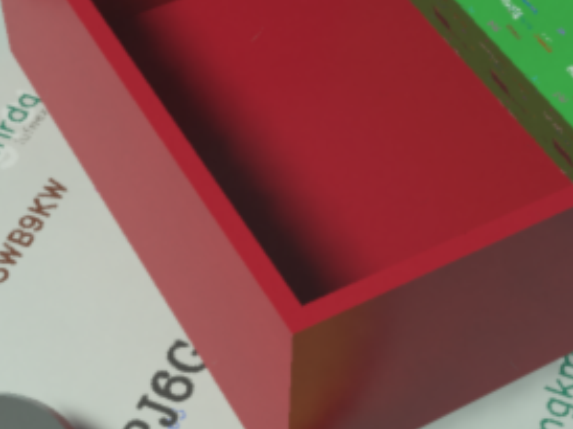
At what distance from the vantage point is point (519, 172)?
2.191ft

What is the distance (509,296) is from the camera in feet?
1.734

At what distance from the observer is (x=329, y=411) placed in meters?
0.520

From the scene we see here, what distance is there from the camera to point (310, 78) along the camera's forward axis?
70.6 centimetres

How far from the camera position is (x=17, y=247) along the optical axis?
63.5 centimetres

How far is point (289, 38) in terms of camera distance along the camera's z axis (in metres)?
0.725
